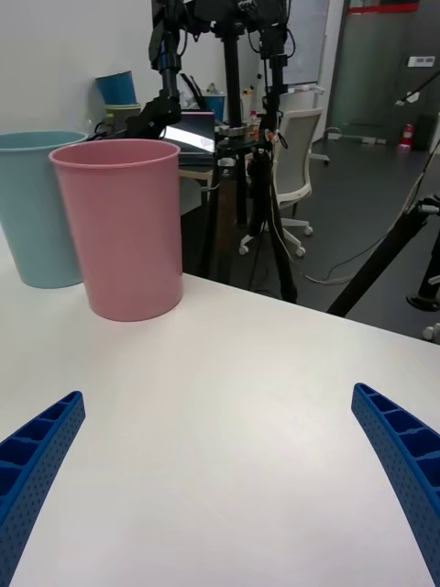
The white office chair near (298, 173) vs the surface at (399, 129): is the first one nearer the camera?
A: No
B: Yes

B: Yes

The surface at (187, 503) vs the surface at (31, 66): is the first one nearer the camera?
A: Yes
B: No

A: Yes

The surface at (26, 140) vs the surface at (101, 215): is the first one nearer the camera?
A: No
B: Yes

A: No

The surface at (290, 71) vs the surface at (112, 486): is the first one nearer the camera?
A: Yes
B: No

B: No

